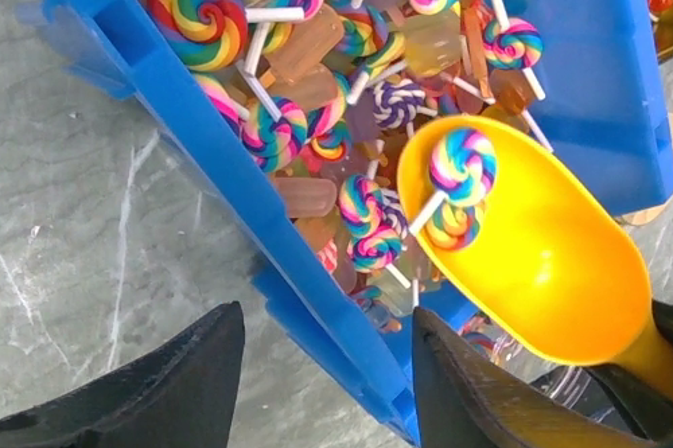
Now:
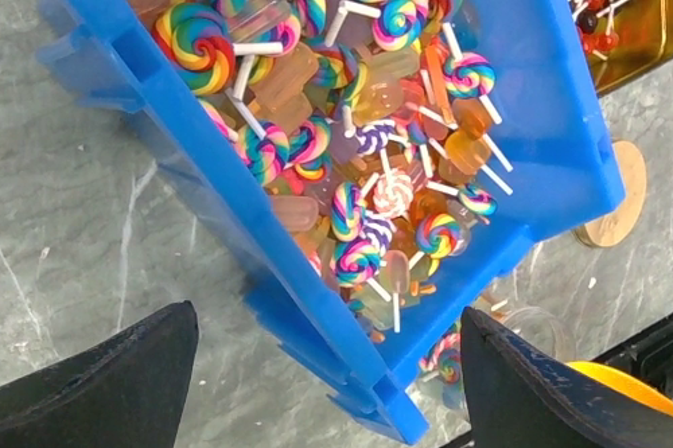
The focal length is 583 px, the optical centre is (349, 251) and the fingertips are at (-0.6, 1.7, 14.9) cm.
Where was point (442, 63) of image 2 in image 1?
[482, 29]
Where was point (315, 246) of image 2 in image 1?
[332, 232]
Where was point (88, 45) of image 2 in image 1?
[67, 15]
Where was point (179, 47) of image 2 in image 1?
[181, 13]
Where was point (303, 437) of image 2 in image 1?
[310, 420]
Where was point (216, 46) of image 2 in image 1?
[224, 12]
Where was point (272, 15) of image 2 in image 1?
out of view
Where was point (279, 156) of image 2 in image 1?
[295, 137]
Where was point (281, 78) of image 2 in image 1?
[301, 46]
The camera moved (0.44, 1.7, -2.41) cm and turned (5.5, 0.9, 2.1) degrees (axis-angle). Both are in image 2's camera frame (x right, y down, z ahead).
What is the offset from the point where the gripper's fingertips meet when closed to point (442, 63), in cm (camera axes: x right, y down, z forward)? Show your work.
Same point in image 1: (482, 29)
Lens distortion: small
With the camera's turn undone = (482, 29) rotated by (-5.5, -0.9, -2.1) degrees = (461, 87)
Shift in y = 87 − 63 = 24 px
Pixels from centre = 87 − 251 = -164 px
Depth = (focal length × move down − pixels from centre × move ahead) / shift = (583 × 1.7 − (-164) × (-2.41)) / 24 = (991.1 − 395.24) / 24 = 595.86 / 24 = 24.8 cm
Right of the camera = (x − centre x) × depth / focal length = (442 − 349) × 24.8 / 583 = 4.0 cm
Down from the camera = (y − centre y) × depth / focal length = (63 − 251) × 24.8 / 583 = -8.0 cm
From the fingertips = (right, down, depth) − fingertips = (4.0, -8.0, 24.8) − (-0.6, 1.7, 14.9) = (4.6, -9.7, 9.9) cm
Is that point where the fingertips would close? no
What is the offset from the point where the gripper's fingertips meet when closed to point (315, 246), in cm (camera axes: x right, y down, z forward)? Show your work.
Same point in image 1: (332, 232)
Lens distortion: small
With the camera's turn undone = (332, 232) rotated by (-5.5, -0.9, -2.1) degrees = (323, 289)
Shift in y = 289 − 246 = 43 px
Pixels from centre = 289 − 251 = 38 px
Depth = (focal length × move down − pixels from centre × move ahead) / shift = (583 × 1.7 − 38 × (-2.41)) / 43 = (991.1 − (-91.58)) / 43 = 1082.68 / 43 = 25.2 cm
Right of the camera = (x − centre x) × depth / focal length = (315 − 349) × 25.2 / 583 = -1.5 cm
Down from the camera = (y − centre y) × depth / focal length = (246 − 251) × 25.2 / 583 = -0.2 cm
From the fingertips = (right, down, depth) − fingertips = (-1.5, -0.2, 25.2) − (-0.6, 1.7, 14.9) = (-0.9, -1.9, 10.3) cm
Is that point where the fingertips would close? no
